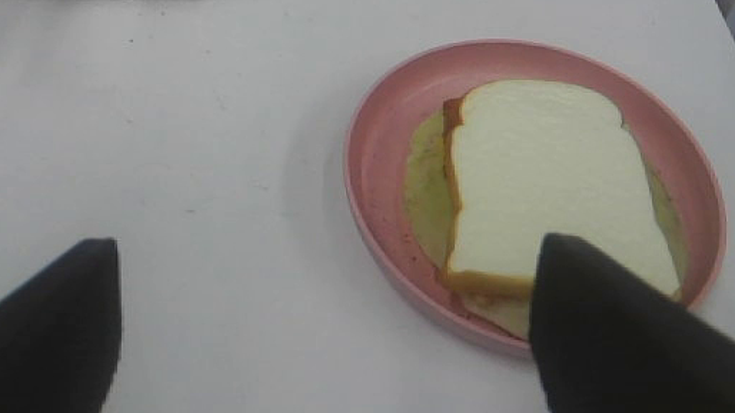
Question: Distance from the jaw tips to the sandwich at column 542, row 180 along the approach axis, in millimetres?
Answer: About 232 mm.

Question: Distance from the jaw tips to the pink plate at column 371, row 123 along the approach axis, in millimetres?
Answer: About 304 mm.

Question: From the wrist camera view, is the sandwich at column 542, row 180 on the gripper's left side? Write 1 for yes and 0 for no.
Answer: 0

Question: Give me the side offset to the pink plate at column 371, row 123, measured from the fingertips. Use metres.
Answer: Right 0.034 m.

